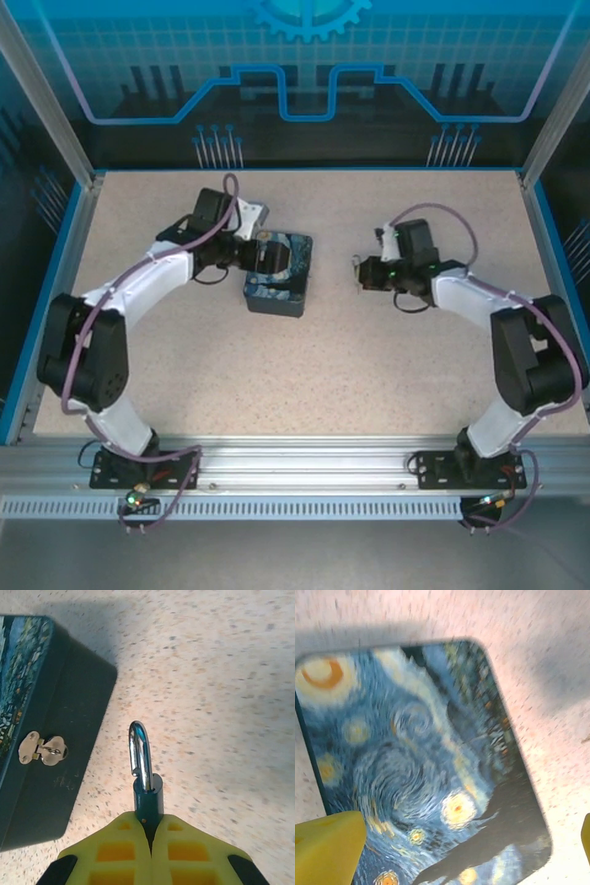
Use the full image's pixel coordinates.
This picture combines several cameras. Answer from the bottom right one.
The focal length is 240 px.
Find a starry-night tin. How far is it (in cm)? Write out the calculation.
Location: (414, 762)
Endpoints: (322, 795), (515, 737)
Apparent span = √((515 - 322)² + (795 - 737)²) = 202 px
Physical span ≈ 12.6 cm
Distance from the camera = focal length × physical span / apparent span = 240 × 12.6 / 202 = 15.0 cm
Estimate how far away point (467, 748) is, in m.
0.160
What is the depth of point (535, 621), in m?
0.315
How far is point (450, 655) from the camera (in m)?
0.169
